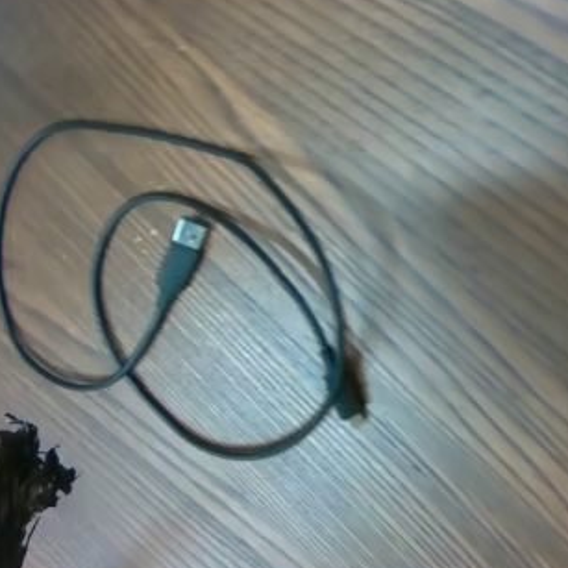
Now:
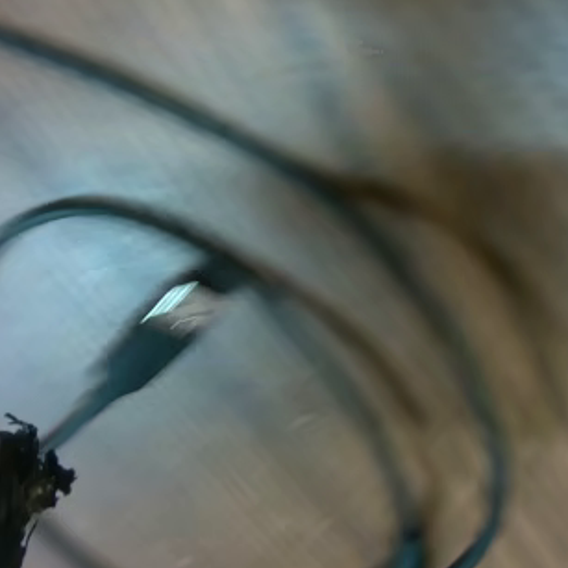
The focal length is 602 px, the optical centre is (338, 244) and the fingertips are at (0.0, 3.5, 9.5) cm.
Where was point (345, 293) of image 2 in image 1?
[261, 212]
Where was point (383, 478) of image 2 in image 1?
[308, 320]
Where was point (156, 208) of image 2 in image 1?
[171, 191]
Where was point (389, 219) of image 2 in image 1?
[273, 166]
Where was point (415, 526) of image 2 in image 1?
[334, 351]
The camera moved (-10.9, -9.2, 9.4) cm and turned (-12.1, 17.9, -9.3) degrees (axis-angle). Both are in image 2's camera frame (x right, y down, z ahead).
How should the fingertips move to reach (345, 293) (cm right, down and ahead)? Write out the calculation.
In image 1: (261, 212)
Lens distortion: small
Without the rotation = (261, 212) rotated by (12.1, -17.9, 9.3) degrees = (66, 40)
Parallax in x = 66 − 345 = -279 px
Pixels from centre = 66 − 338 = -272 px
Depth = (focal length × move right − pixels from centre × move ahead) / parallax = (602 × (-10.9) − (-272) × 9.4) / (-279) = (-6561.8 − (-2556.8)) / (-279) = -4005 / (-279) = 14.4 cm
Right of the camera = (x − centre x) × depth / focal length = (345 − 338) × 14.4 / 602 = 0.2 cm
Down from the camera = (y − centre y) × depth / focal length = (293 − 244) × 14.4 / 602 = 1.2 cm
From the fingertips = (right, down, depth) − fingertips = (0.2, 1.2, 14.4) − (0.0, 3.5, 9.5) = (0.2, -2.3, 4.9) cm
Between the fingers? no
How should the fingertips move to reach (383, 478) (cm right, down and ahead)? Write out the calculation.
In image 1: (308, 320)
Lens distortion: small
Without the rotation = (308, 320) rotated by (12.1, -17.9, 9.3) degrees = (108, 170)
Parallax in y = 170 − 478 = -308 px
Pixels from centre = 170 − 244 = -74 px
Depth = (focal length × move down − pixels from centre × move ahead) / parallax = (602 × (-9.2) − (-74) × 9.4) / (-308) = (-5538.4 − (-695.6)) / (-308) = -4842.8 / (-308) = 15.7 cm
Right of the camera = (x − centre x) × depth / focal length = (383 − 338) × 15.7 / 602 = 1.2 cm
Down from the camera = (y − centre y) × depth / focal length = (478 − 244) × 15.7 / 602 = 6.1 cm
From the fingertips = (right, down, depth) − fingertips = (1.2, 6.1, 15.7) − (0.0, 3.5, 9.5) = (1.2, 2.6, 6.2) cm
Between the fingers? no
